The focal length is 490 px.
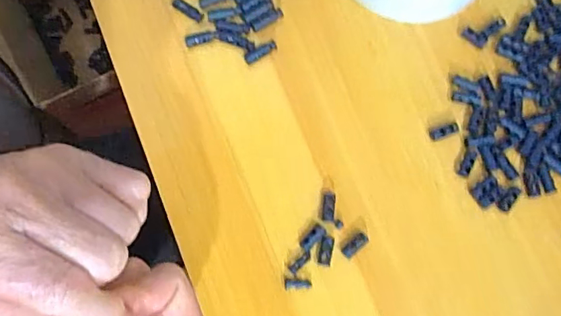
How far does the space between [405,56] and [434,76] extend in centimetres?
2.4

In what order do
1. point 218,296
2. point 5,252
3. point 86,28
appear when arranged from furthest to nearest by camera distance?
point 86,28 > point 218,296 > point 5,252

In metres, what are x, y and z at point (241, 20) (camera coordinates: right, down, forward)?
(-0.027, -0.094, 0.334)

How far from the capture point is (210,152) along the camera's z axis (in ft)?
1.033

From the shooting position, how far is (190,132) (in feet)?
1.047

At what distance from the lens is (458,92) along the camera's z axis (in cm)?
32.8

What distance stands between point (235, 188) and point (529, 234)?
0.628 feet

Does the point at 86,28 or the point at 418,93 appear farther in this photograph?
the point at 86,28

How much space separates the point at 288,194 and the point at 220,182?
0.044 meters

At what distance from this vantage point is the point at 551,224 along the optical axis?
31.5cm

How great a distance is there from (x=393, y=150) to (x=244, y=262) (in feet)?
0.401

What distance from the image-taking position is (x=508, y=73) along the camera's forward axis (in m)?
0.332

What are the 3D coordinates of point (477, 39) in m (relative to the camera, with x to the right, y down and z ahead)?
(0.137, -0.082, 0.337)

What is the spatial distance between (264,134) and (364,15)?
11.2 cm

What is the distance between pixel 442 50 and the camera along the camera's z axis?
13.25 inches

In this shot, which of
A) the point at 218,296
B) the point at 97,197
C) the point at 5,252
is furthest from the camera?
the point at 218,296

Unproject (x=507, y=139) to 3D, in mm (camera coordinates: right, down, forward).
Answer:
(150, -12, 322)

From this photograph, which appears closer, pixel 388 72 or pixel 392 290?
pixel 392 290

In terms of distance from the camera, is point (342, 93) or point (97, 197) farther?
point (342, 93)

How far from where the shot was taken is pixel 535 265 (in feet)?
1.021

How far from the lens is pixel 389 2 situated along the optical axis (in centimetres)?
31.8

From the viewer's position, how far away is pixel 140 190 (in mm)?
216

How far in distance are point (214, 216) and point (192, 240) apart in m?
0.020
